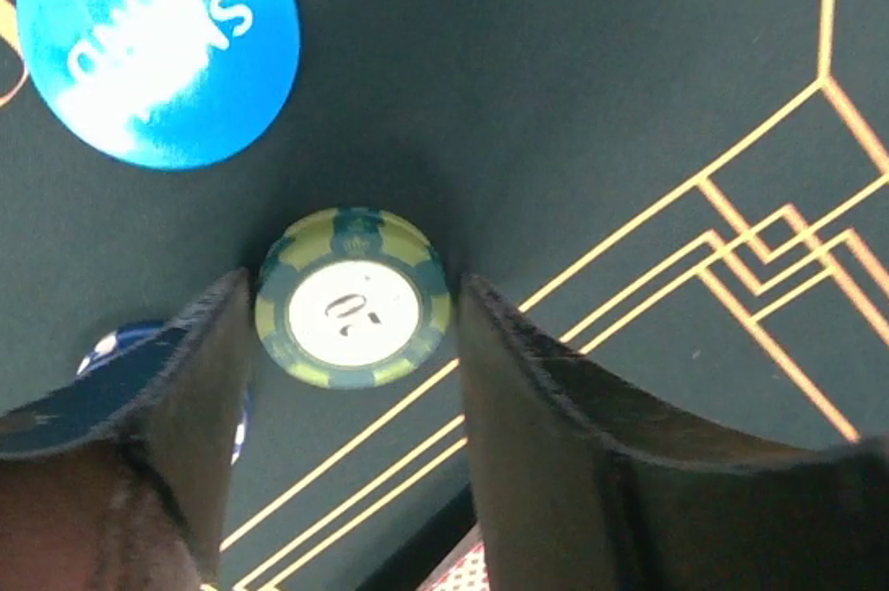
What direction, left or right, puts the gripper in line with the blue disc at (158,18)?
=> left
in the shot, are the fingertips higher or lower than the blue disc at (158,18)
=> lower
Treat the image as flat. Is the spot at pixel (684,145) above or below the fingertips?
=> above
